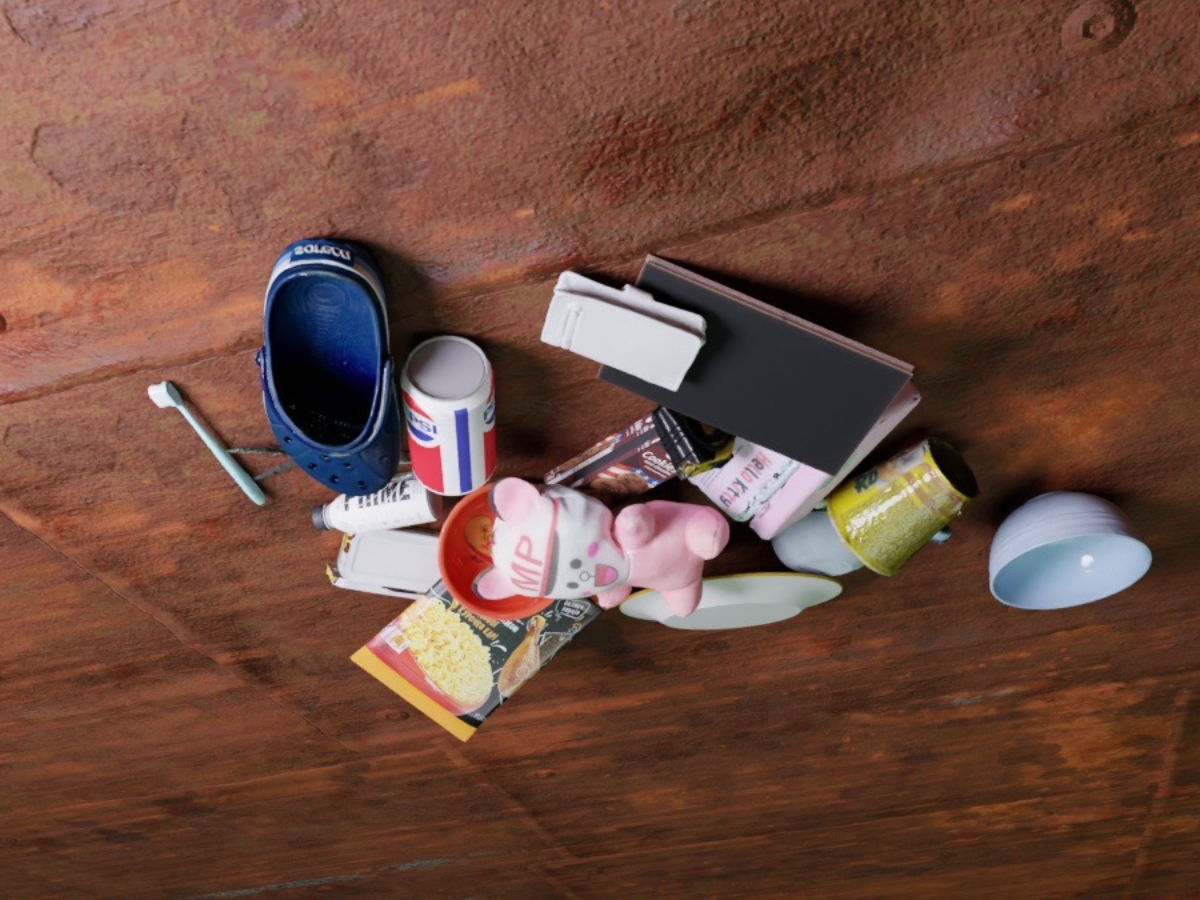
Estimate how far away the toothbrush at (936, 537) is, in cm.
118.5
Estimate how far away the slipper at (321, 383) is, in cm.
91.0
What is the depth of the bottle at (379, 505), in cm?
110.4
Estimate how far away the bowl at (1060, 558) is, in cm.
118.1
